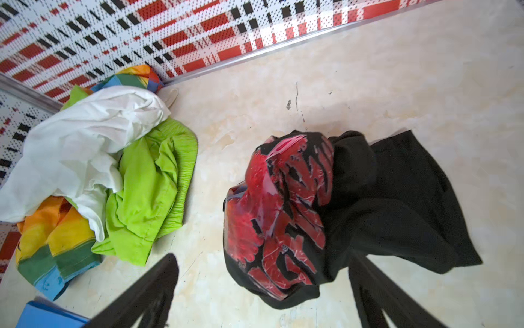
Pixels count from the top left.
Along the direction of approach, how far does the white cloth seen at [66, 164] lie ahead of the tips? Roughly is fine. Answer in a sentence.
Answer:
The gripper's remaining advance to be level with the white cloth seen at [66, 164] is 195 millimeters.
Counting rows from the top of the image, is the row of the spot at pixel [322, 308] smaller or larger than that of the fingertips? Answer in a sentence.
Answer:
The row number is larger for the spot at pixel [322, 308].
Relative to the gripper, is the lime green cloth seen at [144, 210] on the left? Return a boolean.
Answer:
true
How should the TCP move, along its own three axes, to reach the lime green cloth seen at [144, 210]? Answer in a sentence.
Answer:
Shift 201 millimeters to the left, 123 millimeters down and 183 millimeters forward.
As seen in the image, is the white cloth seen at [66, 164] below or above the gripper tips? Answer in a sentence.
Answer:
In the image, the white cloth seen at [66, 164] is above the gripper tips.
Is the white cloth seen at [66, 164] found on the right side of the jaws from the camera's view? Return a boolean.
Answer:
false
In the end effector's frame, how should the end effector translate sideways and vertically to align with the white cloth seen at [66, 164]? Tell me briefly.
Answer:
Shift 309 millimeters to the left and 47 millimeters down.
